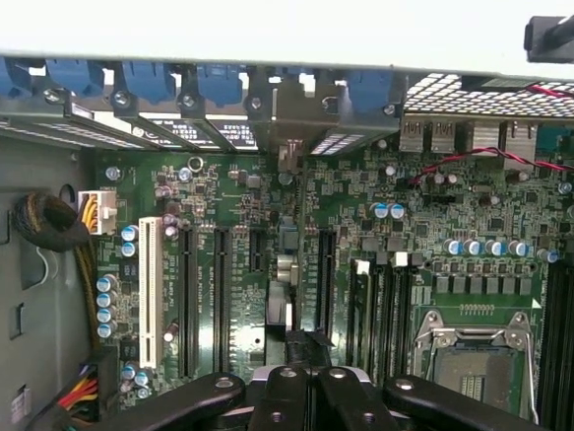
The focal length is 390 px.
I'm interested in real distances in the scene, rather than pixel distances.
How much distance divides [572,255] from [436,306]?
0.085 metres

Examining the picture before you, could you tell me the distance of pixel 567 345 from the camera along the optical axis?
9.43 inches

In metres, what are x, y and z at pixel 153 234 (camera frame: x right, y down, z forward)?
(-0.075, 0.010, 0.217)

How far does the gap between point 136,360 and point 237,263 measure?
0.084m

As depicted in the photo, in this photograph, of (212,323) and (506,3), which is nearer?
(506,3)

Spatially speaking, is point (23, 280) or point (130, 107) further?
point (23, 280)

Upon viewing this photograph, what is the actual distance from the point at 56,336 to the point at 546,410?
0.296 metres

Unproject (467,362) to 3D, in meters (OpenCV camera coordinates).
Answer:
(0.112, 0.091, 0.238)

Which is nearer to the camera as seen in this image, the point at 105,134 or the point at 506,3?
the point at 506,3

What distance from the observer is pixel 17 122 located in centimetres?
12.9

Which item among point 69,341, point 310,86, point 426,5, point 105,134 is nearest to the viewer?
point 426,5

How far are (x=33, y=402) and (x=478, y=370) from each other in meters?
0.248

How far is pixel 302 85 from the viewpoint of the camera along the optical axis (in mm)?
115

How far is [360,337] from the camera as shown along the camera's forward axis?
9.24 inches

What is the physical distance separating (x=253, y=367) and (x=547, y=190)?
0.688 ft

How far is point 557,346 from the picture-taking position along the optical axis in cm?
24.0

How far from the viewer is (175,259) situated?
0.228 meters

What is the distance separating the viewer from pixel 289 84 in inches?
4.47

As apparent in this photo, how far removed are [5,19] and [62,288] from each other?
16.5 centimetres

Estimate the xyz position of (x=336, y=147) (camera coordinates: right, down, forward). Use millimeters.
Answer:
(23, -32, 182)

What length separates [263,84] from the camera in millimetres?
114

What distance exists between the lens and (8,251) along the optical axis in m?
0.164

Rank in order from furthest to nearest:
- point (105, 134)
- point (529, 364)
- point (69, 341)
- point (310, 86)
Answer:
point (529, 364), point (69, 341), point (105, 134), point (310, 86)
